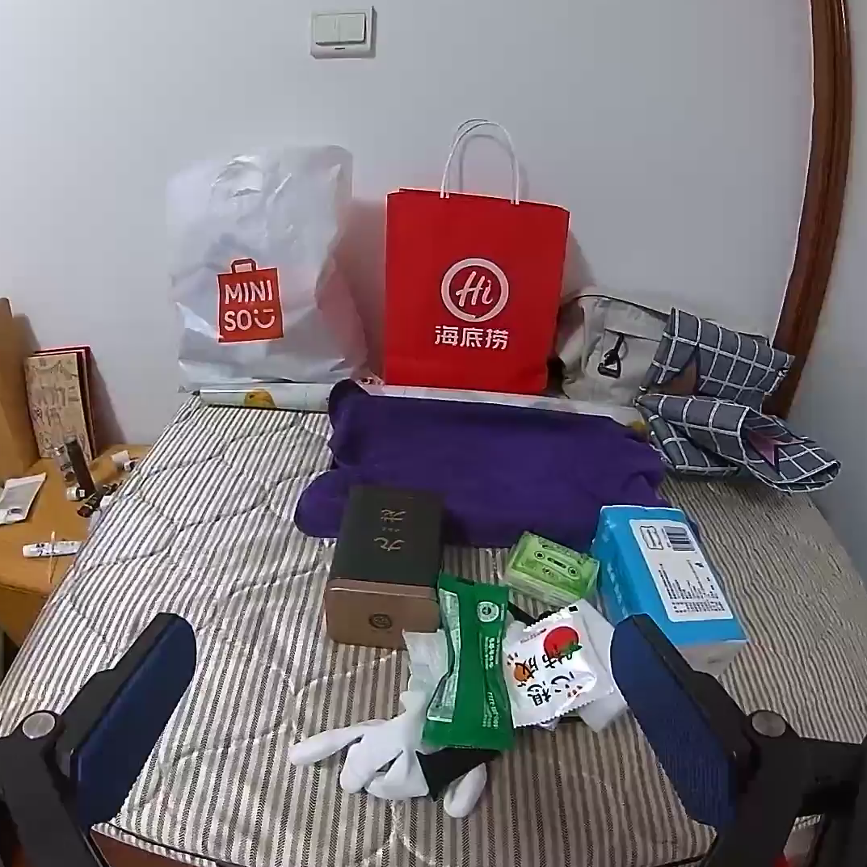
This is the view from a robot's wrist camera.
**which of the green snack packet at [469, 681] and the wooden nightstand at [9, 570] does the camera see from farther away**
wooden nightstand

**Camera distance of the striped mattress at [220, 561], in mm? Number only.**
422

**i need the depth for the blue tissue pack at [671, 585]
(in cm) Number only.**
33.9

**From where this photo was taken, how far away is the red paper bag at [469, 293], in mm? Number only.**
596

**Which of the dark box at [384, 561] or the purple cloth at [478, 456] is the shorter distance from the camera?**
dark box

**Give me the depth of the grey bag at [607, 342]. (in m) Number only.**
0.635

